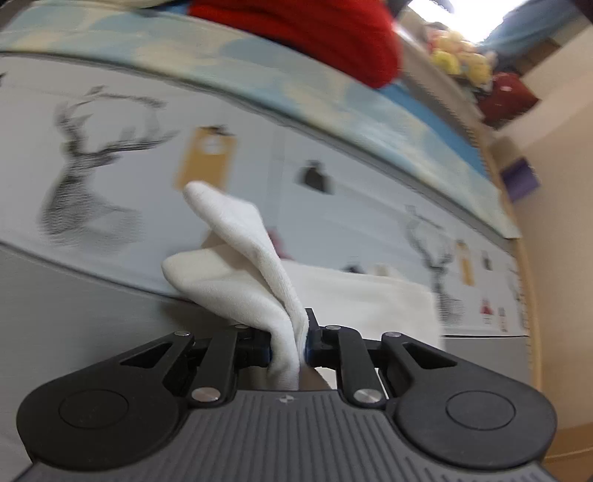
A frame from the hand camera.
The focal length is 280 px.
Question: Guess how far the surface at (121, 45) is from the lens.
Answer: About 329 mm

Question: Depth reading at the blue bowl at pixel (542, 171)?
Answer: No blue bowl in this image

Question: what is distance of the printed sheet at pixel (111, 156) to the camera
Answer: About 277 mm

Question: Tell me how far it is between the surface at (503, 105) and the surface at (150, 269).
Answer: About 1675 mm

